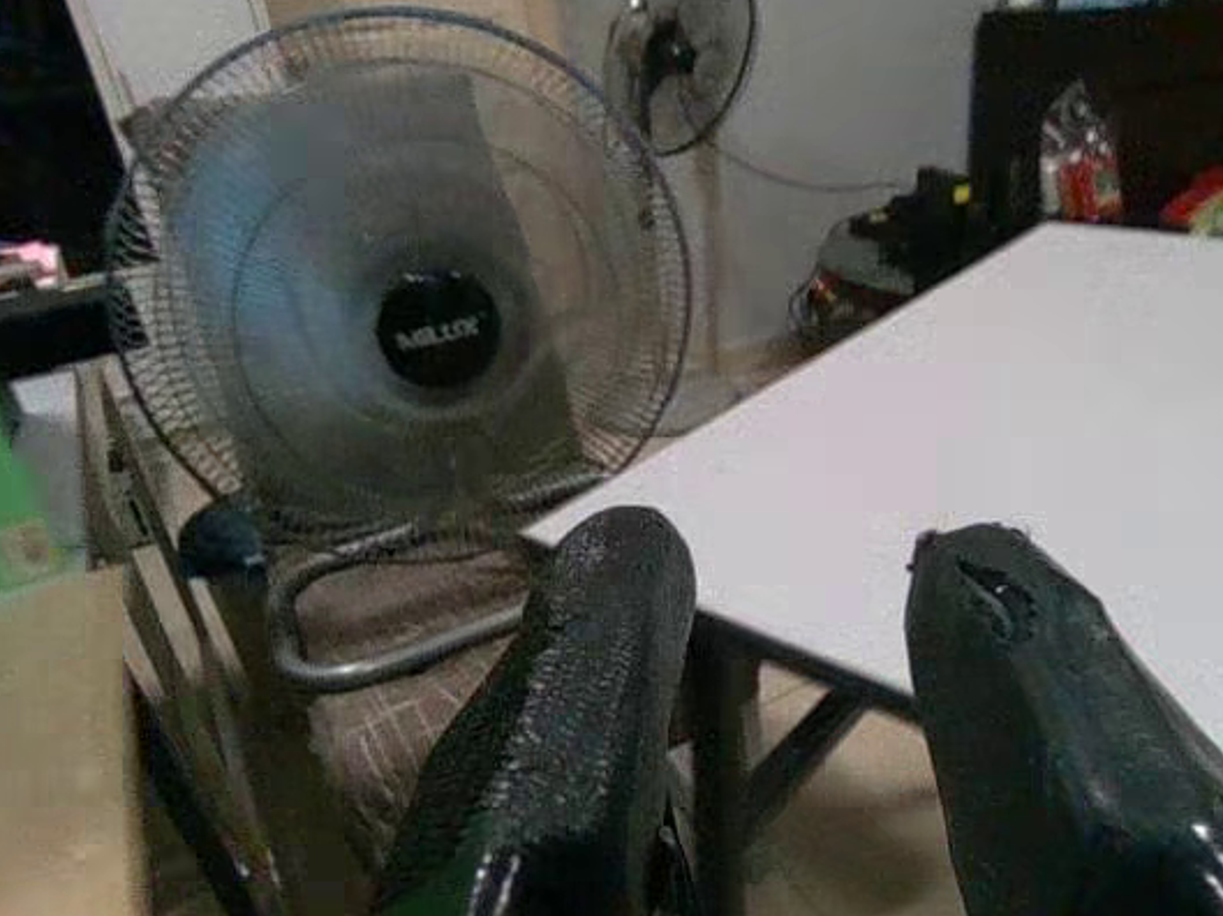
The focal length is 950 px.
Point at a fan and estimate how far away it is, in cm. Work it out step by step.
Location: (403, 287)
Endpoints: (155, 427), (632, 130)
Size in the image = √((632 - 155)² + (427 - 130)²) = 562 px
Actual size ≈ 43.7 cm
Distance from the camera = focal length × actual size / size in the image = 950 × 43.7 / 562 = 73.9 cm
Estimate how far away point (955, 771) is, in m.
0.084
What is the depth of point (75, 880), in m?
0.300
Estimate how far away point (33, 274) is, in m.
0.875
